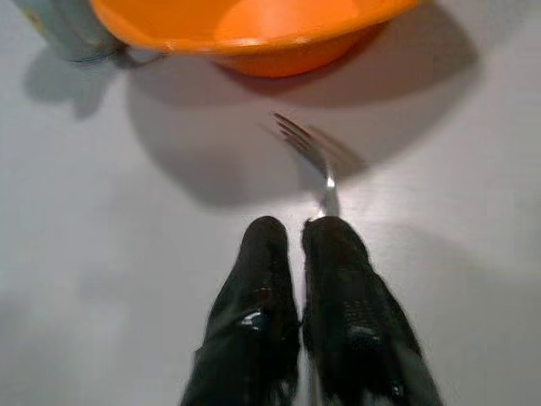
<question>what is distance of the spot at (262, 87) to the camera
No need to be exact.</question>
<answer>About 18 centimetres.</answer>
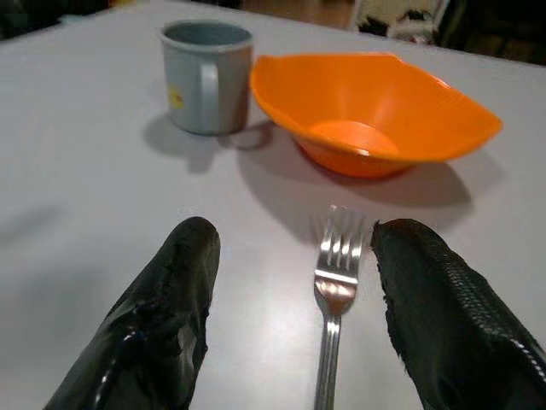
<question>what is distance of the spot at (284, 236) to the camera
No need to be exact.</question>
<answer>About 22 centimetres.</answer>
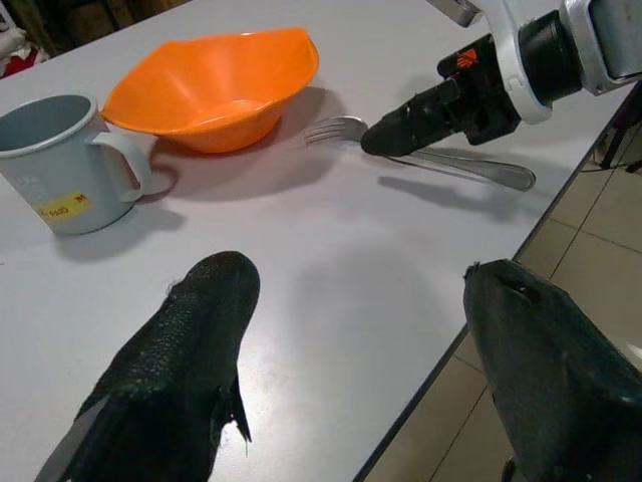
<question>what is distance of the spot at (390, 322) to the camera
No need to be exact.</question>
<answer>About 23 centimetres.</answer>
